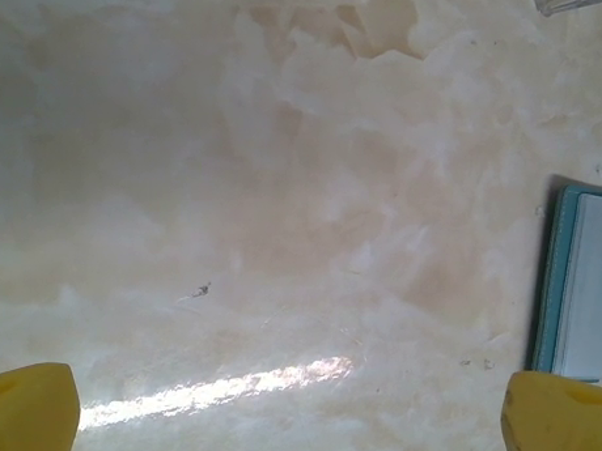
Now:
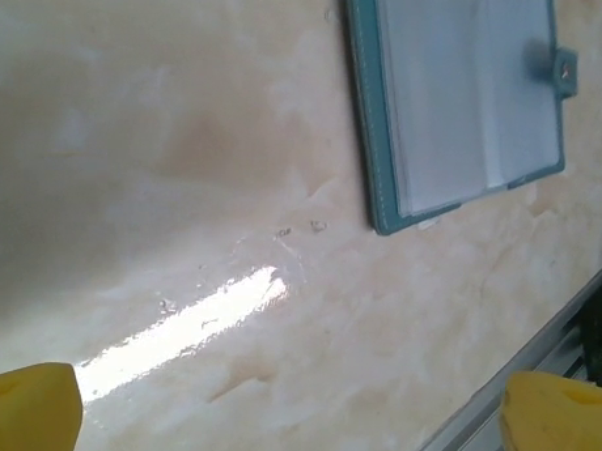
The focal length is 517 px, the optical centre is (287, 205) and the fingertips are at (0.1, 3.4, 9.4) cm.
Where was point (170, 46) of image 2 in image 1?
[434, 214]
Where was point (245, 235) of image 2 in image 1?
[439, 357]
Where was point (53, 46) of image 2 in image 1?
[370, 201]
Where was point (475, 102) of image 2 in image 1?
out of view
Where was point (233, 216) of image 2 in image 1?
[436, 341]
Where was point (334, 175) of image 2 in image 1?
[509, 330]
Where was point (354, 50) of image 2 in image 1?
[552, 241]
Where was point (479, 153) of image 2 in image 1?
out of view
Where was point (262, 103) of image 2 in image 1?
[477, 265]
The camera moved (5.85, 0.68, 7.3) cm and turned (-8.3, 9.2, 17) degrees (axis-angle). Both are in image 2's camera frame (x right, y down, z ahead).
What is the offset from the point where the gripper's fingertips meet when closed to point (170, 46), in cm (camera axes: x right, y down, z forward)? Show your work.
Same point in image 1: (434, 214)
Lens distortion: small
Corrected for the turn = (434, 214) rotated by (8.3, -9.2, -17) degrees = (335, 110)
Parallax in x = 335 - 170 = 165 px
Pixels from centre = 335 - 287 = 48 px
Depth = (focal length * move right - pixels from centre * move ahead) / parallax = (517 * 5.85 - 48 * 7.3) / 165 = (3024.45 - 350.4) / 165 = 2674.05 / 165 = 16.2 cm
Right of the camera = (x - centre x) * depth / focal length = (170 - 287) * 16.2 / 517 = -3.7 cm
Down from the camera = (y - centre y) * depth / focal length = (46 - 205) * 16.2 / 517 = -5.0 cm
Offset = (right, down, depth) - fingertips = (-3.7, -5.0, 16.2) - (0.1, 3.4, 9.4) = (-3.8, -8.4, 6.8) cm
Is that point where the fingertips would close? no
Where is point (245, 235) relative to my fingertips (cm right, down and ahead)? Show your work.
Same point in image 1: (439, 357)
Lens distortion: small
Corrected for the turn = (439, 357) rotated by (8.3, -9.2, -17) degrees = (375, 240)
Parallax in x = 375 - 245 = 130 px
Pixels from centre = 375 - 287 = 88 px
Depth = (focal length * move right - pixels from centre * move ahead) / parallax = (517 * 5.85 - 88 * 7.3) / 130 = (3024.45 - 642.4) / 130 = 2382.05 / 130 = 18.3 cm
Right of the camera = (x - centre x) * depth / focal length = (245 - 287) * 18.3 / 517 = -1.5 cm
Down from the camera = (y - centre y) * depth / focal length = (235 - 205) * 18.3 / 517 = 1.1 cm
Offset = (right, down, depth) - fingertips = (-1.5, 1.1, 18.3) - (0.1, 3.4, 9.4) = (-1.6, -2.3, 8.9) cm
Is that point where the fingertips would close? no
